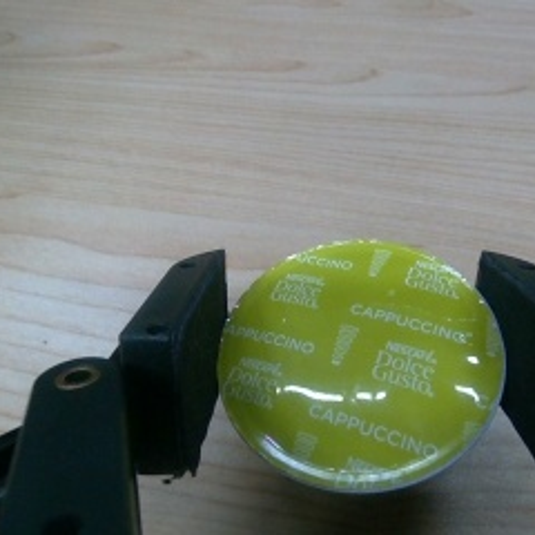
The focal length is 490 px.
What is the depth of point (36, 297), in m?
0.141
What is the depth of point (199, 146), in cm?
18.2
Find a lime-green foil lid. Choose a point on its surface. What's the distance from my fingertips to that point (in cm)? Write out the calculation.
Where the fingertips would meet: at (340, 295), depth ≈ 11.2 cm
Lime-green foil lid: at (360, 364), depth ≈ 7.5 cm
Ahead = object depth − fingertip depth = 7.5 − 11.2 = -3.7 cm
Right of the fingertips ≈ 0.0 cm
Down from the fingertips ≈ 0.8 cm
Straight-line distance = √(ahead² + right² + down²) = √((-3.7)² + 0.0² + 0.8²) = 3.8 cm
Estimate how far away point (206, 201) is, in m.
0.165
